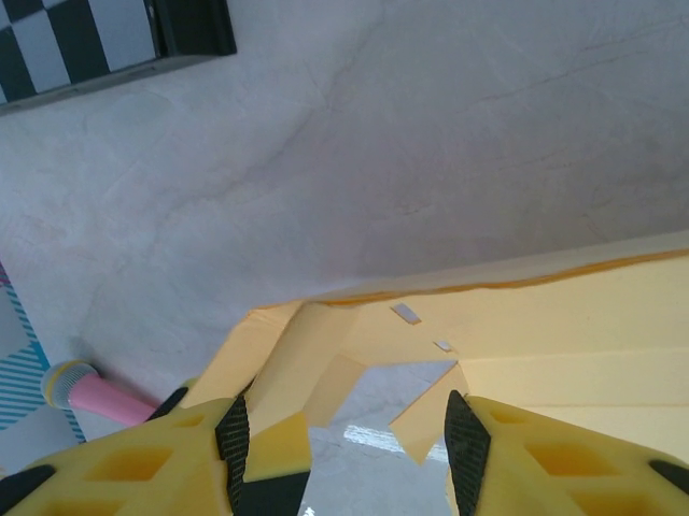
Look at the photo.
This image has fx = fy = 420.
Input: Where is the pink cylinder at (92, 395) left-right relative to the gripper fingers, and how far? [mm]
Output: 261 mm left
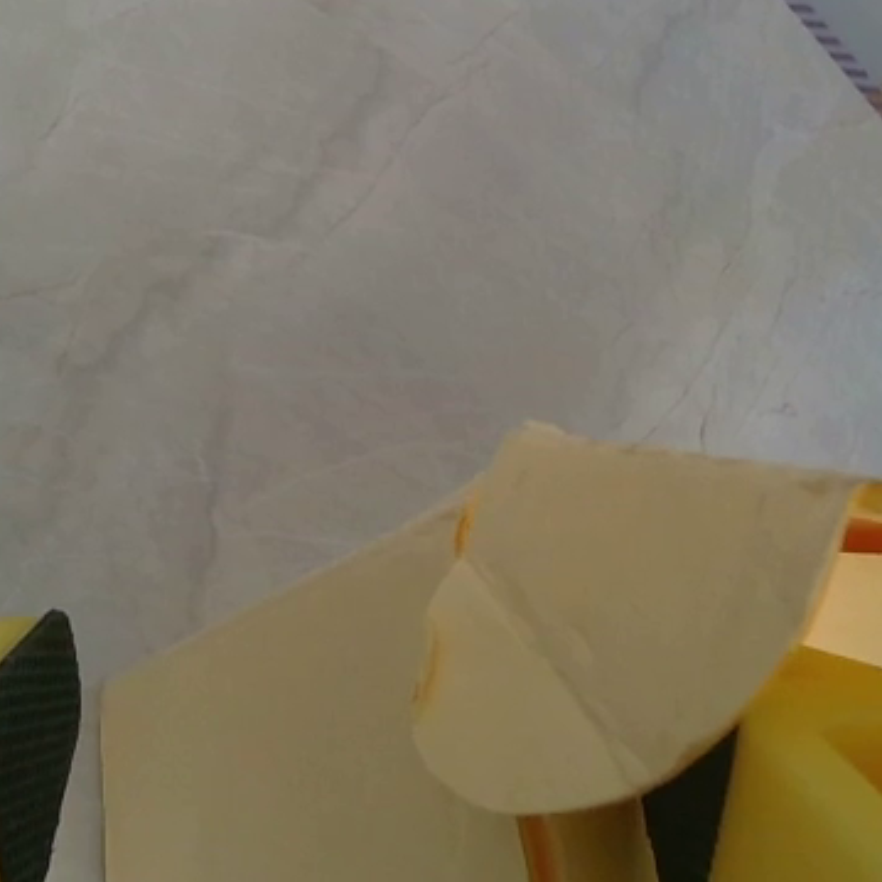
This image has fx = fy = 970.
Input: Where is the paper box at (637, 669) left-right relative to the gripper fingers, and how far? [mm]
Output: 21 mm right
